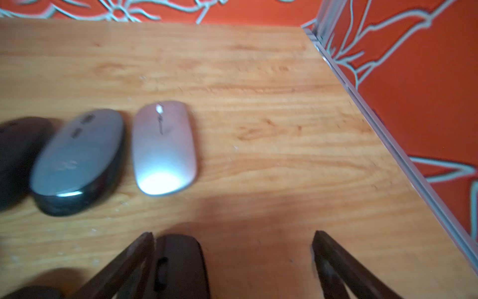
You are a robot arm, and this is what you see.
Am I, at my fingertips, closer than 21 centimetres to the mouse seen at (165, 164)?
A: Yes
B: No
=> A
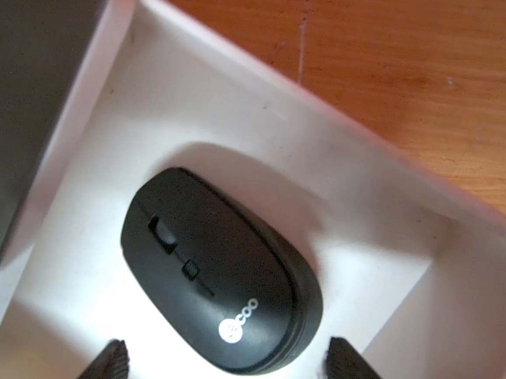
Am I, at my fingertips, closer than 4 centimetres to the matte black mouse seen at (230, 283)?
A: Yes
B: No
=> A
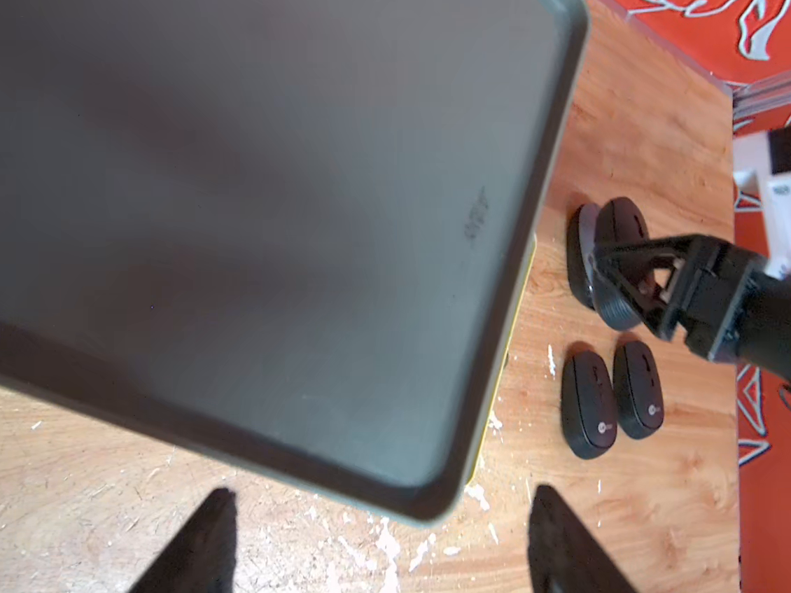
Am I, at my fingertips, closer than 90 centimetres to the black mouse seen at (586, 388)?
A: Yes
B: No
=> A
